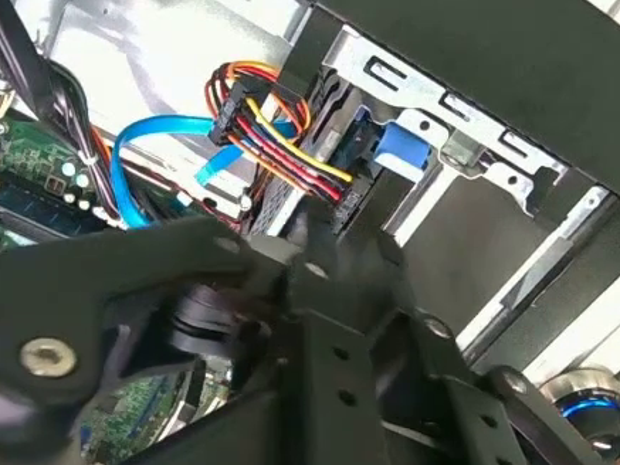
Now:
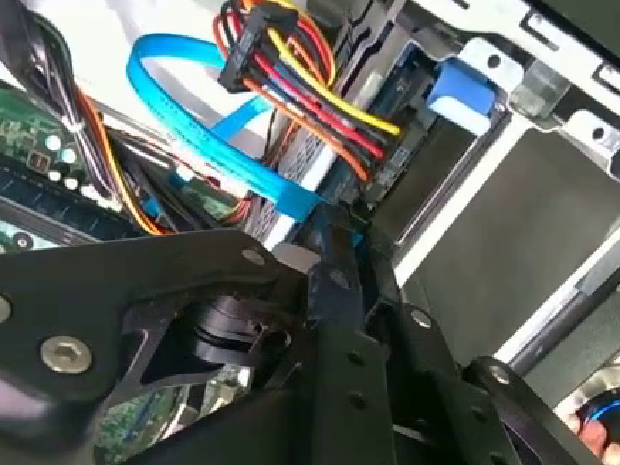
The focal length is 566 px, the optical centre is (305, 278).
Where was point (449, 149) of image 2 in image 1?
[394, 191]
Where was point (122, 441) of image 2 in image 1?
[127, 437]
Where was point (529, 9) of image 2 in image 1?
[445, 91]
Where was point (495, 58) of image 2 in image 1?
[425, 123]
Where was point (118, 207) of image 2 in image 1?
[125, 226]
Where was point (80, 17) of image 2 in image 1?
[93, 60]
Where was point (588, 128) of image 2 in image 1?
[504, 176]
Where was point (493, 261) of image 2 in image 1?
[451, 277]
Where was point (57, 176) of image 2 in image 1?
[71, 198]
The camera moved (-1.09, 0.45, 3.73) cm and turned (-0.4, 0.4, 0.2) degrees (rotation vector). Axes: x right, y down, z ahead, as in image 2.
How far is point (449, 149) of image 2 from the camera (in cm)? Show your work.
Match in image 1: (394, 191)
Lens distortion: small
With the camera's turn undone = (394, 191) rotated by (0.4, -0.4, -0.2) degrees = (390, 187)
Shift in x = 390 - 449 = -59 px
Pixels from centre = 390 - 305 = 85 px
Depth = (focal length * move right - pixels from centre * move ahead) / shift = (566 * (-1.09) - 85 * 3.73) / (-59) = (-616.94 - 317.05) / (-59) = -933.99 / (-59) = 15.8 cm
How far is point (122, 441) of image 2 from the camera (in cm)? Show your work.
Match in image 1: (127, 437)
Lens distortion: small
With the camera's turn undone = (127, 437) rotated by (0.4, -0.4, -0.2) degrees = (124, 434)
Shift in y = 434 - 441 = -7 px, too small to triangulate
Depth: about 42.0 cm
